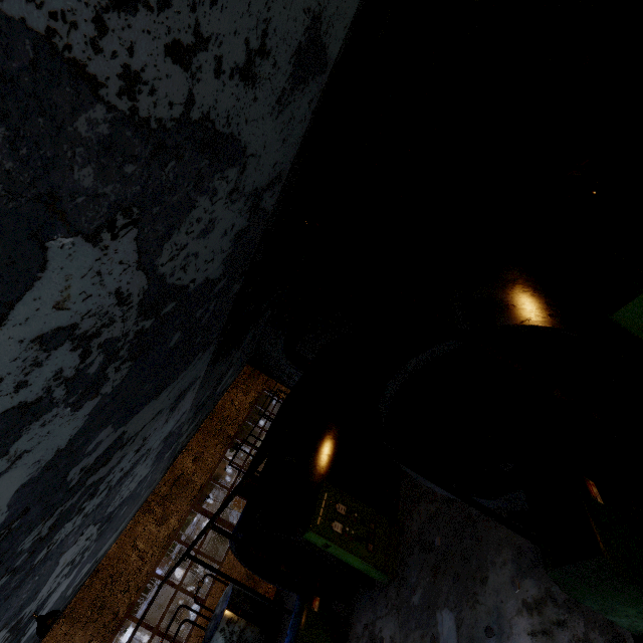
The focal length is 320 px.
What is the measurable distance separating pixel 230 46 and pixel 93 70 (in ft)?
4.51

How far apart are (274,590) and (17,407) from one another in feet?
51.7

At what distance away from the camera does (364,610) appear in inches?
322

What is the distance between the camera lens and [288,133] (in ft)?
16.4

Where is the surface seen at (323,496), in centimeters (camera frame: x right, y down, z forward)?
(4, 456, 836)

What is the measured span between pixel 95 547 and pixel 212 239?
35.4 ft

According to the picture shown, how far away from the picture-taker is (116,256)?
2871 mm

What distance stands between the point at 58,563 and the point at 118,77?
9.38 meters

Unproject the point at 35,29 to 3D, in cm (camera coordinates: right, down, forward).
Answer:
(-129, -132, 145)

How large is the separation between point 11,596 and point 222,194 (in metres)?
7.45

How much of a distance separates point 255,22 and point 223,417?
18467mm

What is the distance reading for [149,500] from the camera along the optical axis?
1420 centimetres

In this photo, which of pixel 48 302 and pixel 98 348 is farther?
pixel 98 348

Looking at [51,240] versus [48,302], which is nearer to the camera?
[51,240]

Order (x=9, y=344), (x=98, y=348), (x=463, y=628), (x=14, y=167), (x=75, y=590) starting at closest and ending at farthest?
(x=14, y=167), (x=9, y=344), (x=98, y=348), (x=463, y=628), (x=75, y=590)

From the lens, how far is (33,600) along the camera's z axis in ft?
22.1

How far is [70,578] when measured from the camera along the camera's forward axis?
29.2 feet

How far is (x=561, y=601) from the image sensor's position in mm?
4551

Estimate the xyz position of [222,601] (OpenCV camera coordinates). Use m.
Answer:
(-3.80, 10.75, 12.35)

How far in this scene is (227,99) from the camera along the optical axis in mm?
3070

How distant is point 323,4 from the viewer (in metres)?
3.71

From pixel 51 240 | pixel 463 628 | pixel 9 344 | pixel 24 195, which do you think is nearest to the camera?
pixel 24 195

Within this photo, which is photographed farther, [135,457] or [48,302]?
[135,457]
